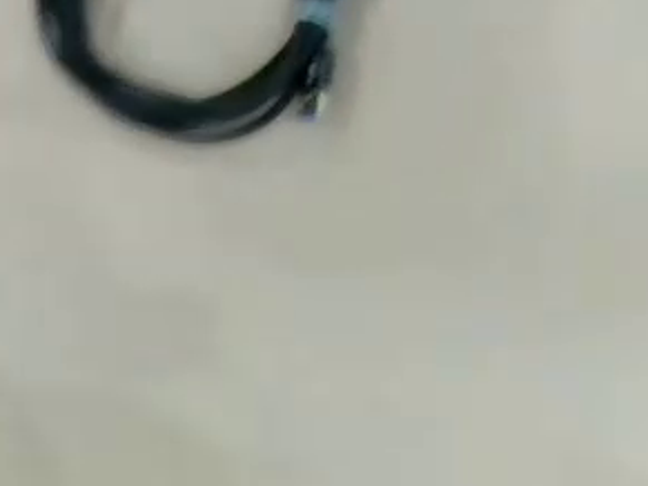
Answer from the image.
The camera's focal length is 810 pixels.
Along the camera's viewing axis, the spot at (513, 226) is 36.2 centimeters out.
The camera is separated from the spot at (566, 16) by 36.9 centimeters.
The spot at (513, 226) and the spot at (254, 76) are 13.2 centimeters apart.
